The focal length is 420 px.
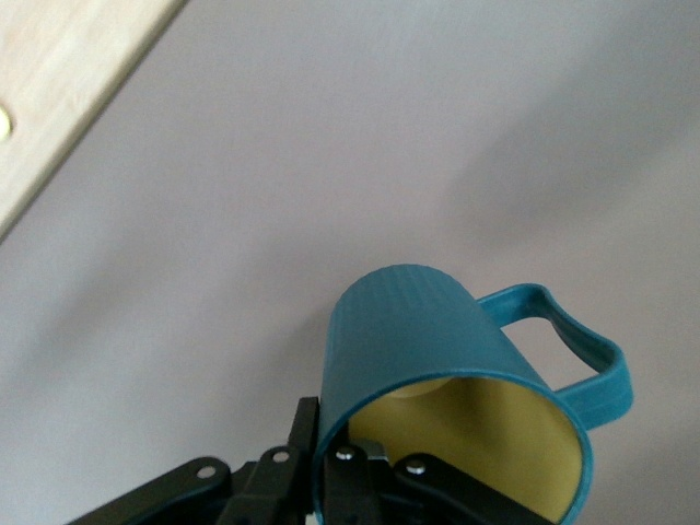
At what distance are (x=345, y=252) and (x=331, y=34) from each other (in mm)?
162

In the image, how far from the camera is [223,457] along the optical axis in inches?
16.23

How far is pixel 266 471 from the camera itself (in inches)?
4.33

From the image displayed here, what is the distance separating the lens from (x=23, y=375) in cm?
38.5

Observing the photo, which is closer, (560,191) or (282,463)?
(282,463)

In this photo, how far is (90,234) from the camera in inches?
13.78

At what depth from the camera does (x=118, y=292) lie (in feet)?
1.202

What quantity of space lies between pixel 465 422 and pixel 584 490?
7.3cm

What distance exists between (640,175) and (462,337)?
26.9cm

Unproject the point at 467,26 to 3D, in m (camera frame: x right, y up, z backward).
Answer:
(0.080, 0.166, -0.294)

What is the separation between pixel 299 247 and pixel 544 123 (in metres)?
0.212

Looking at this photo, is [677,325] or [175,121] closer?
[175,121]

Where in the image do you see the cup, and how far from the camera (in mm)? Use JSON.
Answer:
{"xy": [427, 329], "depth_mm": 160}

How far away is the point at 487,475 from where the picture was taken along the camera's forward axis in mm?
188

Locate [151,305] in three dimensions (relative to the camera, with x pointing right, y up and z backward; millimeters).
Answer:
(-177, -36, -370)

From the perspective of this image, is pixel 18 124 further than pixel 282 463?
Yes

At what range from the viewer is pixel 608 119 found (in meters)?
0.312

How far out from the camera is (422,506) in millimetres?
102
